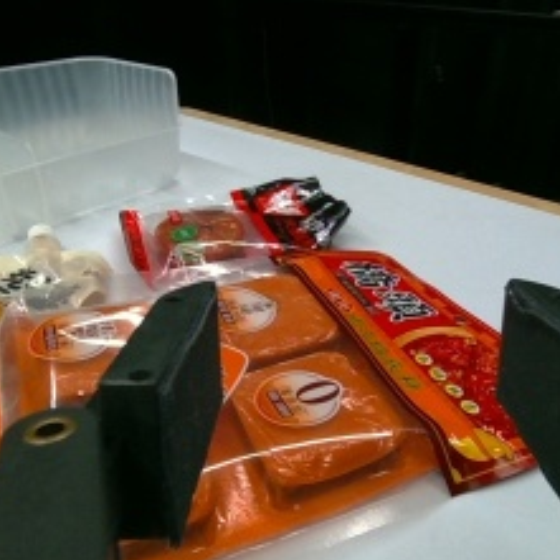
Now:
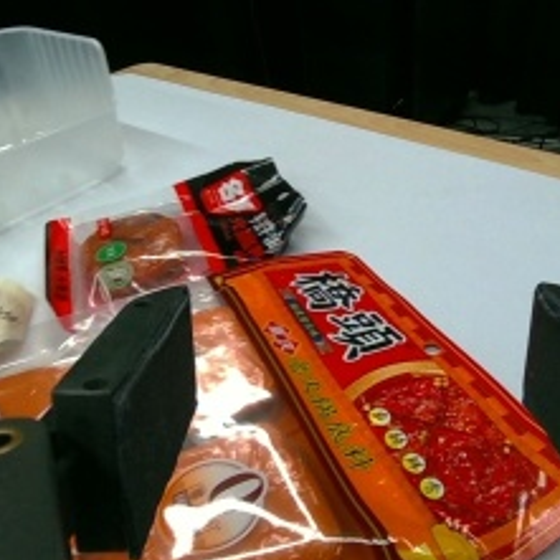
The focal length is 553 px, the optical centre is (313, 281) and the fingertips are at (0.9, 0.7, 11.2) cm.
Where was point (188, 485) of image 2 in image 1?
[278, 386]
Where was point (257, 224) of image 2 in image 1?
[307, 224]
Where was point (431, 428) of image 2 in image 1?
[466, 369]
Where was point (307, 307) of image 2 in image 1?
[356, 284]
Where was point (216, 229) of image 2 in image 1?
[272, 225]
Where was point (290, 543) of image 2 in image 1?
[365, 428]
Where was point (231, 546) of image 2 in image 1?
[320, 425]
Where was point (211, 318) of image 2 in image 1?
[280, 281]
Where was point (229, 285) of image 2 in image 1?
[290, 261]
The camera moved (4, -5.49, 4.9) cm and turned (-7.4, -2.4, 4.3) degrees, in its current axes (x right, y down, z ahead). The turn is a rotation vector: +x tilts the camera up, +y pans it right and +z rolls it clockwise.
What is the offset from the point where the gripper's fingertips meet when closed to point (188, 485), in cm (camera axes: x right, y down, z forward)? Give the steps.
Match in image 1: (278, 386)
Lens distortion: small
With the camera's turn undone = (278, 386) rotated by (7.4, 2.4, -4.3) degrees = (307, 315)
Disparity in y = 315 − 485 = -170 px
Pixels from centre = 315 − 281 = 34 px
Depth = (focal length × move down − pixels from centre × move ahead) / disparity = (553 × (-5.49) − 34 × 4.9) / (-170) = (-3035.97 − 166.6) / (-170) = -3202.57 / (-170) = 18.8 cm
Right of the camera = (x − centre x) × depth / focal length = (188 − 313) × 18.8 / 553 = -4.2 cm
Down from the camera = (y − centre y) × depth / focal length = (485 − 281) × 18.8 / 553 = 6.9 cm
From the fingertips = (right, down, depth) − fingertips = (-4.2, 6.9, 18.8) − (0.9, 0.7, 11.2) = (-5.1, 6.2, 7.6) cm
Between the fingers? no
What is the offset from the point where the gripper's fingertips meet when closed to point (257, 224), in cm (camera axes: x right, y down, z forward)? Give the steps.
Match in image 1: (307, 224)
Lens distortion: small
With the camera's turn undone = (307, 224) rotated by (7.4, 2.4, -4.3) degrees = (323, 150)
Disparity in y = 150 − 224 = -74 px
Pixels from centre = 150 − 281 = -131 px
Depth = (focal length × move down − pixels from centre × move ahead) / disparity = (553 × (-5.49) − (-131) × 4.9) / (-74) = (-3035.97 − (-641.9)) / (-74) = -2394.07 / (-74) = 32.4 cm
Right of the camera = (x − centre x) × depth / focal length = (257 − 313) × 32.4 / 553 = -3.3 cm
Down from the camera = (y − centre y) × depth / focal length = (224 − 281) × 32.4 / 553 = -3.3 cm
From the fingertips = (right, down, depth) − fingertips = (-3.3, -3.3, 32.4) − (0.9, 0.7, 11.2) = (-4.2, -4.0, 21.2) cm
Between the fingers? no
